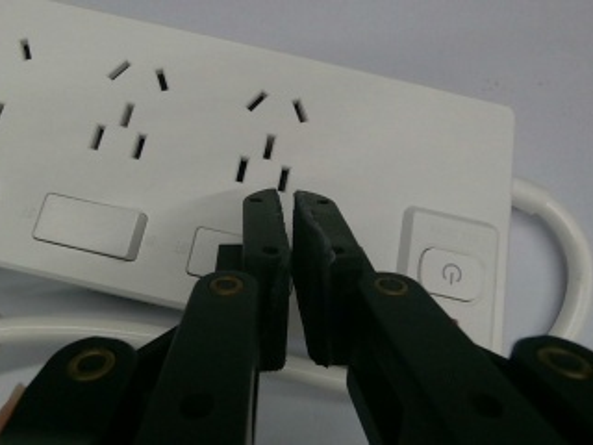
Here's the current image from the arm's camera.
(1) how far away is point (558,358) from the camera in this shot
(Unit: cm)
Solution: Roughly 6.4cm from the viewpoint.
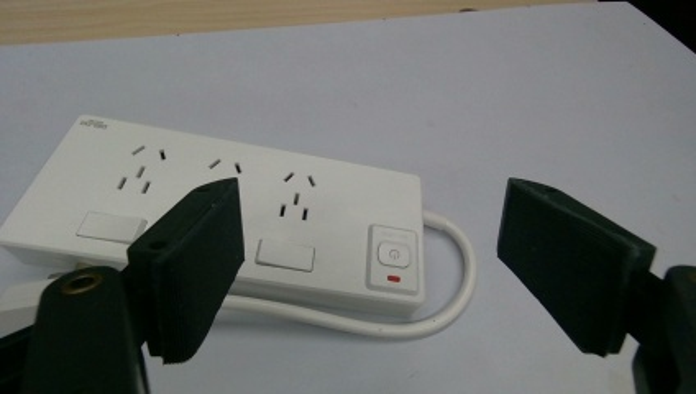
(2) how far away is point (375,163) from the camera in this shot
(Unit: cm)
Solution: Roughly 26.4cm from the viewpoint.
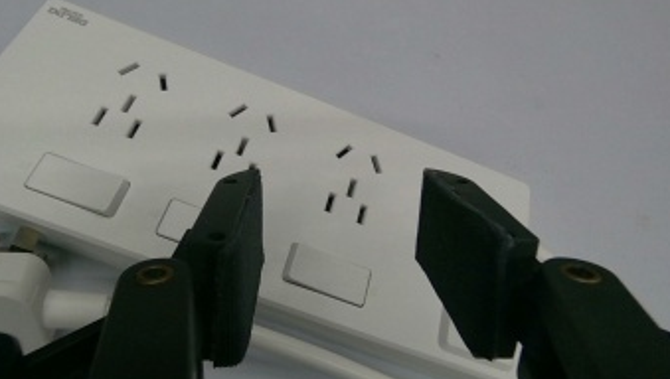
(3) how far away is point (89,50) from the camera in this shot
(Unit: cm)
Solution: Roughly 15.8cm from the viewpoint.
